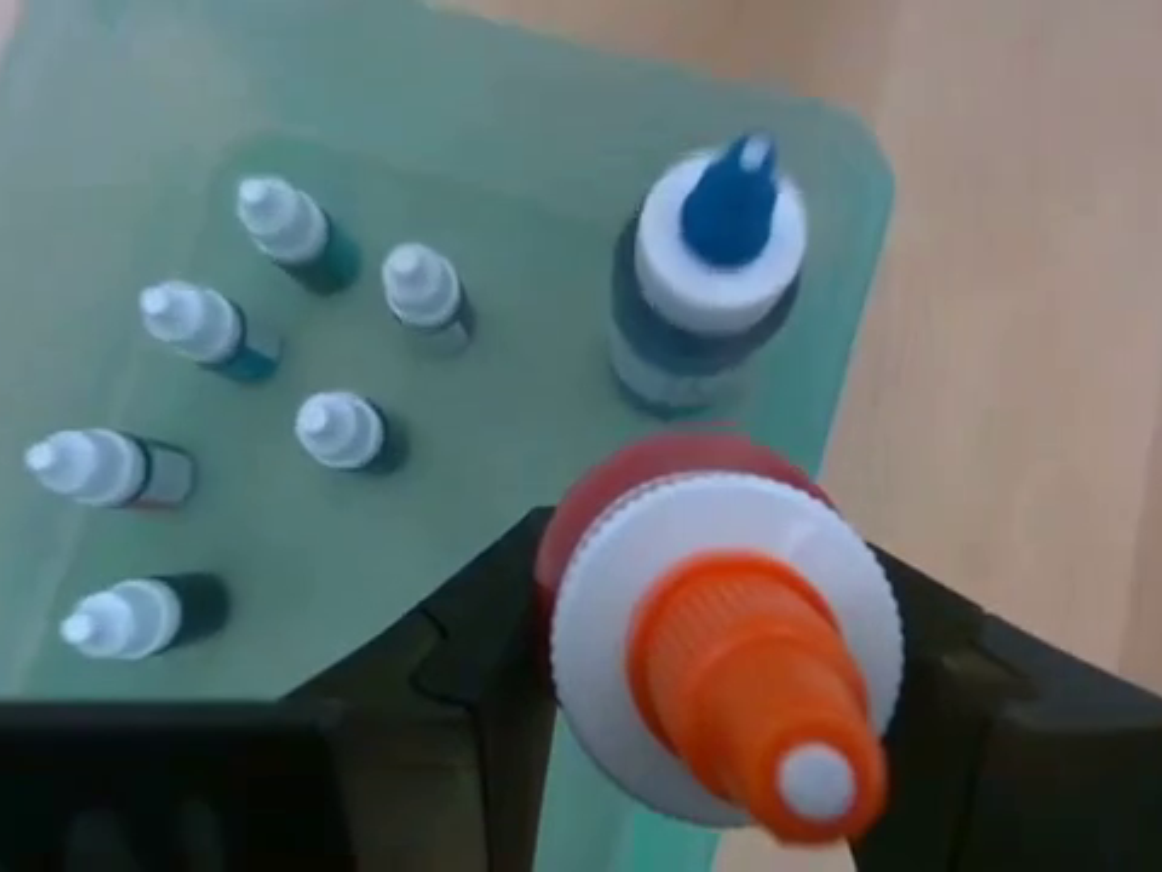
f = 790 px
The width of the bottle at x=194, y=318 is 1.7 cm.
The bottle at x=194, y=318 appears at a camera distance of 18.1 cm.
